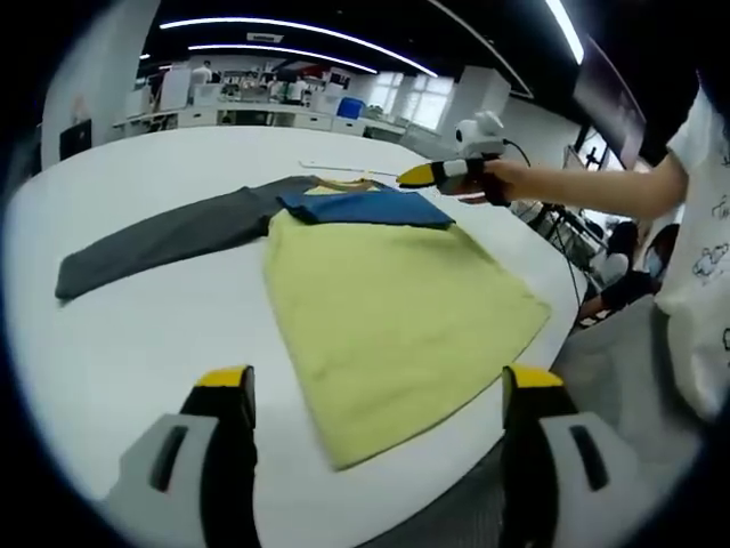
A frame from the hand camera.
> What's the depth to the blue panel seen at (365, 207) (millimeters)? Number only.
387
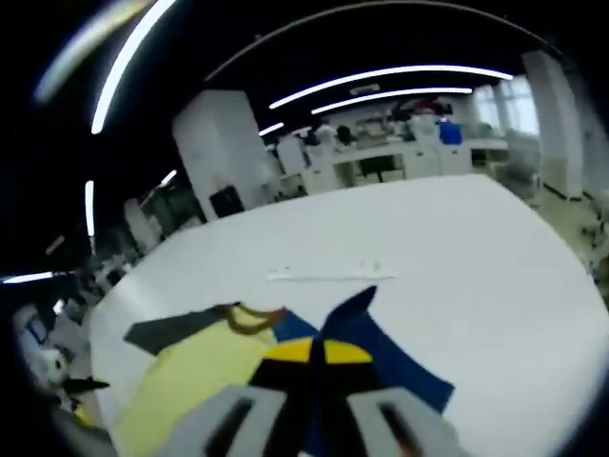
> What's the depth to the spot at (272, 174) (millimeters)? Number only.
2479
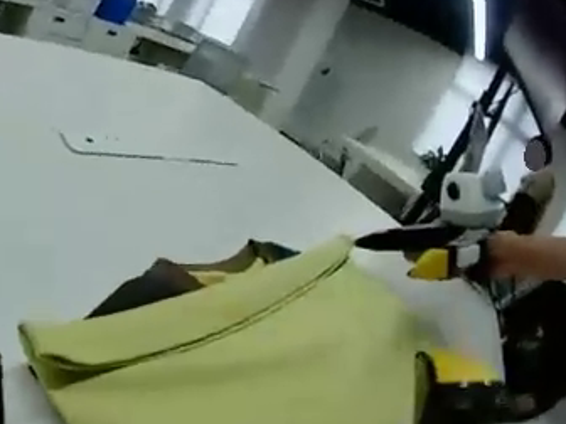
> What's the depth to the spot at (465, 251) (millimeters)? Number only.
382
